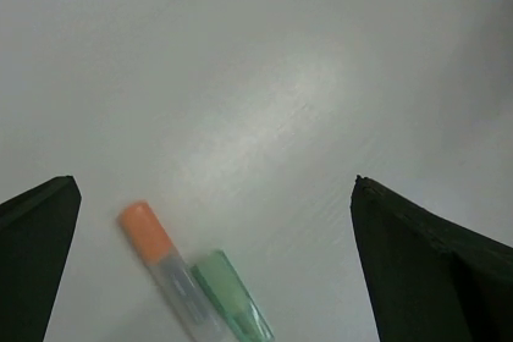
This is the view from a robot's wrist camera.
For the fingers to line up with the orange highlighter at 164,270, the hand should shift 4.2 centimeters left.
For the fingers to line up with the green highlighter at 235,301, the hand should shift 1.0 centimeters right.
Counting only the direction the gripper points, the green highlighter at 235,301 is ahead of the jaw tips by 5.0 centimeters.
